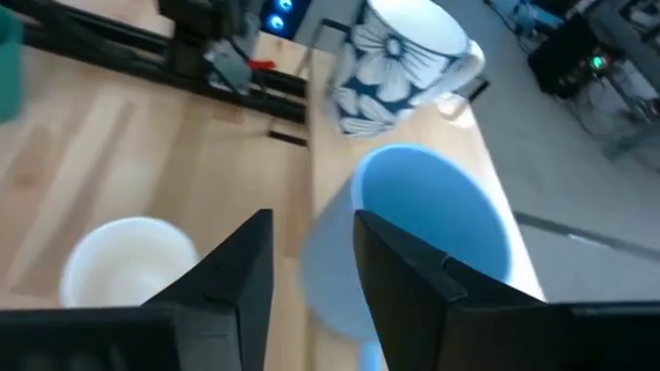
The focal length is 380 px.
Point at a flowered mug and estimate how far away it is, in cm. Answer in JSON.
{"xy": [411, 57], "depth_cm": 24.9}
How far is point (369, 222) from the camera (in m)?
0.097
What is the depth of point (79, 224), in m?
0.350
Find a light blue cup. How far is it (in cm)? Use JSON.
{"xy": [408, 186], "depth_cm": 19.4}
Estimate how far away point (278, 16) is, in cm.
189.5
